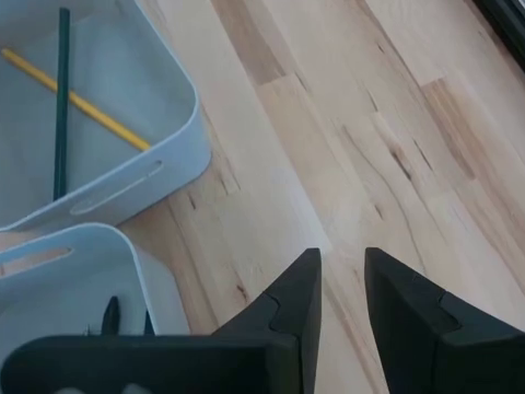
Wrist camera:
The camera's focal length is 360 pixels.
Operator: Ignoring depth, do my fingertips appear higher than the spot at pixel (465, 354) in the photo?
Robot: Yes.
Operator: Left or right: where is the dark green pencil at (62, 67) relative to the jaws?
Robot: Should be left.
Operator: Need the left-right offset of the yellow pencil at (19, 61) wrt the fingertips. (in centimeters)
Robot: About 24.8 centimeters to the left.
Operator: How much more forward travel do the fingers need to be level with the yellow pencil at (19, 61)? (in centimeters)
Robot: Around 21.2 centimeters to go.
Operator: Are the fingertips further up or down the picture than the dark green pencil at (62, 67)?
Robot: In the picture, the fingertips appear further down.
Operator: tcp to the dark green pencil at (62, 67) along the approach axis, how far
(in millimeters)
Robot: About 212 millimeters.
